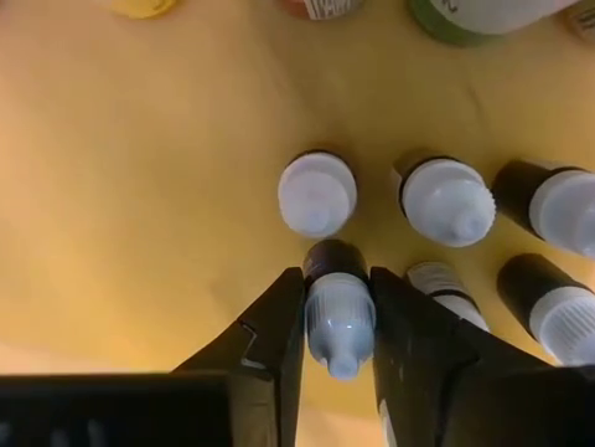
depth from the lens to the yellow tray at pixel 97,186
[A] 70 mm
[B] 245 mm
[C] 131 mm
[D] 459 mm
C
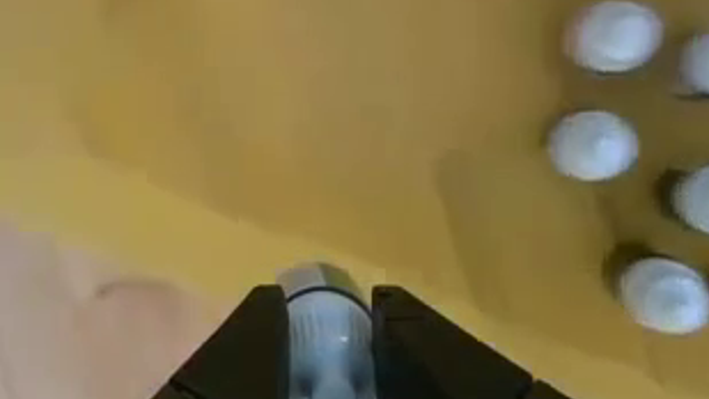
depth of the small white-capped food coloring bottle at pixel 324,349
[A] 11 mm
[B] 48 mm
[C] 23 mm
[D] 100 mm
D
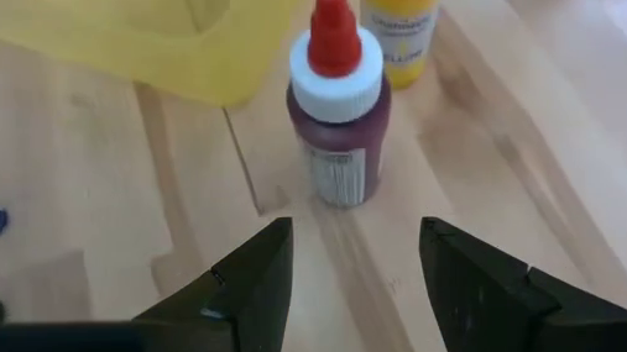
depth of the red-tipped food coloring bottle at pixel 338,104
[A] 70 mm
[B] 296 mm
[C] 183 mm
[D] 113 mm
D
